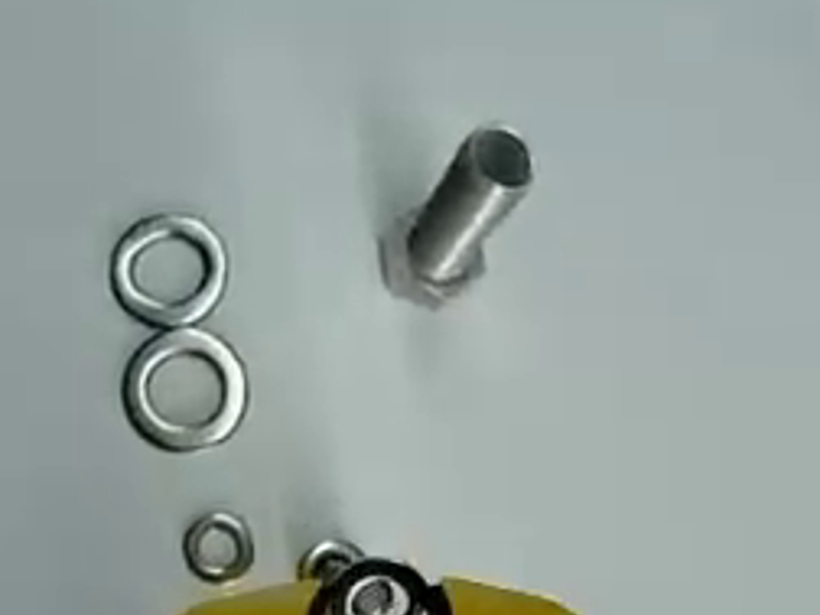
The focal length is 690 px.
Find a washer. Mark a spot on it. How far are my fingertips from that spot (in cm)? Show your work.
Where the fingertips would meet: at (414, 559), depth ≈ 12.8 cm
Washer: at (174, 226), depth ≈ 20.5 cm
Forward = object depth − fingertip depth = 20.5 − 12.8 = 7.7 cm
Right of the fingertips ≈ -6.7 cm
Down from the fingertips ≈ -7.1 cm
Straight-line distance = √(forward² + right² + down²) = √(7.7² + (-6.7)² + (-7.1)²) = 12.4 cm
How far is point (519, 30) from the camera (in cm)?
26.0
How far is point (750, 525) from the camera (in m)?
0.204
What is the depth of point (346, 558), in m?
0.180
